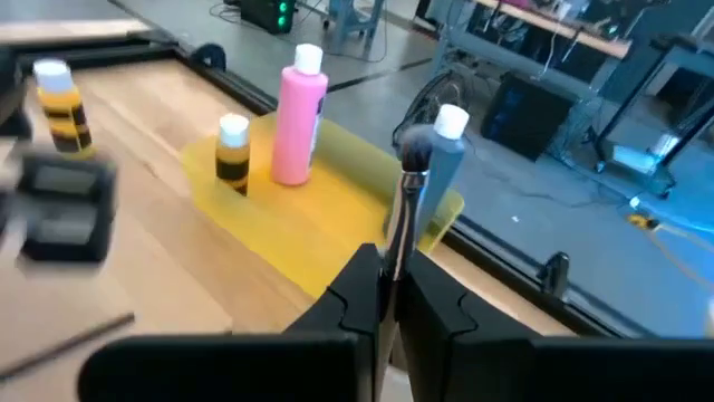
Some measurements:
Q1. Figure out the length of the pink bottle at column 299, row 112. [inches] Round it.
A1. 7 inches.

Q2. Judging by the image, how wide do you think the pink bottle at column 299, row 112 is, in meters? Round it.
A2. 0.05 meters.

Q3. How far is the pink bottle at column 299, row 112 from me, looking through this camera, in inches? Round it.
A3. 15 inches.

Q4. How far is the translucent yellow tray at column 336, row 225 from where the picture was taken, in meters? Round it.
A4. 0.42 meters.

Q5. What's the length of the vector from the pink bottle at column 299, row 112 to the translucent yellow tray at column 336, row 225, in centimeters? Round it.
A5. 13 centimeters.

